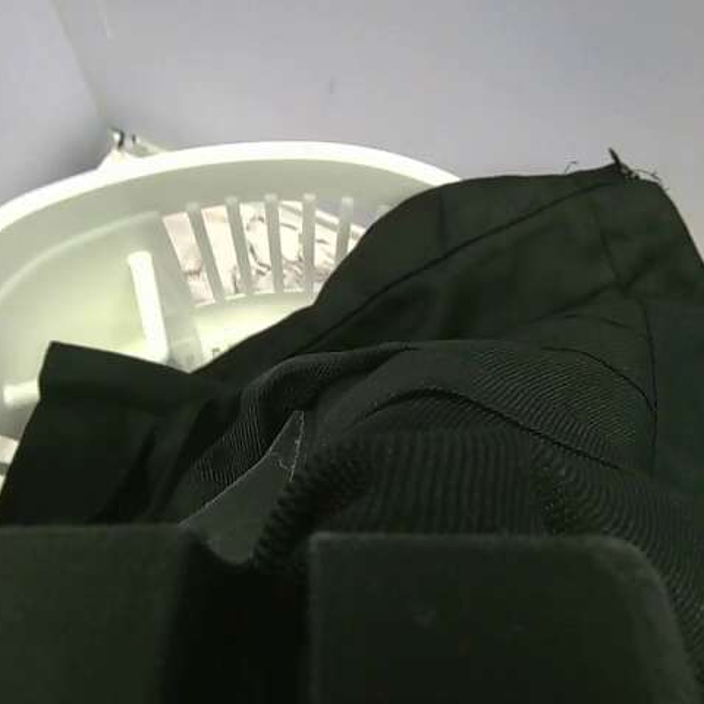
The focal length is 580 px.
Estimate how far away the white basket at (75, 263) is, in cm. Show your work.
Physical size ≈ 12.8 cm
Edge pixels: (64, 181), (191, 367)
Size in the image = sqrt((191 - 64)^2 + (367 - 181)^2) = 225 px
Depth = focal length * physical size / size in the image = 580 * 12.8 / 225 = 33.0 cm
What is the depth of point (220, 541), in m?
0.073
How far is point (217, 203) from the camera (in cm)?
32.6
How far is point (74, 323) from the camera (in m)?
0.334
